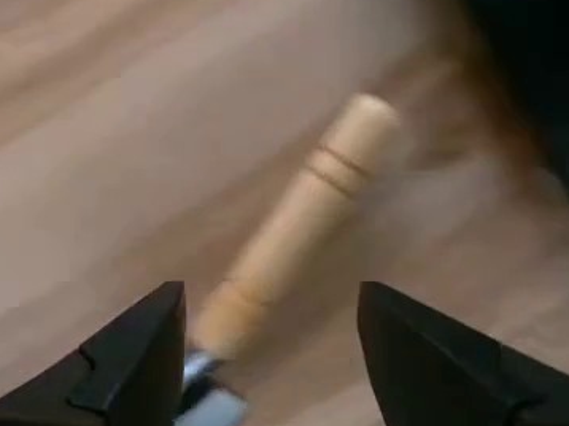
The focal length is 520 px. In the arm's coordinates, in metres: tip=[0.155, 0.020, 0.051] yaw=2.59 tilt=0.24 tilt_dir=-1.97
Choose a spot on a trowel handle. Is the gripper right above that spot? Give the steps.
Trowel handle: pixel (315, 205)
Where the gripper would land: (274, 250)
Gap right in the image ≈ 0.012 m
Gap up in the image ≈ 0.015 m
Image right, in the arm's axes = (cos(yaw), sin(yaw)) = (cos(2.59), sin(2.59)) = (-0.852, 0.524)
Image up, in the arm's axes = (-sin(yaw), cos(yaw)) = (-0.524, -0.852)
Move = gap right · image right + gap up · image up = 0.012 · (-0.852, 0.524) + 0.015 · (-0.524, -0.852) = (-0.018, -0.006) m
New position = tip + move = (0.155, 0.020) + (-0.018, -0.006) = (0.137, 0.014) m
Length of the move = √((-0.018)² + (-0.006)²) = 0.019 m
Lined up (within 0.02 m)? 0.019 < 0.02, so yes
